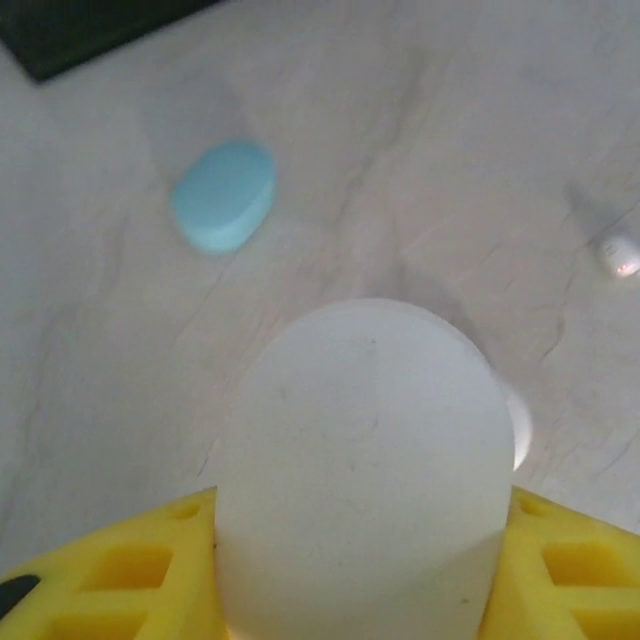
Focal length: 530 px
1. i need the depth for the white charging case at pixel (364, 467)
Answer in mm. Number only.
66
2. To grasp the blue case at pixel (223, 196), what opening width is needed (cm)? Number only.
6.0
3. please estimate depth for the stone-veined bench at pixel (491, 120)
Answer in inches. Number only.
12.1
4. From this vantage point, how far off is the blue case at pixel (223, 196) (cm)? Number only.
24.9
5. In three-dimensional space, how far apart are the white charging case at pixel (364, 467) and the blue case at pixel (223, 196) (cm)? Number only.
20.9
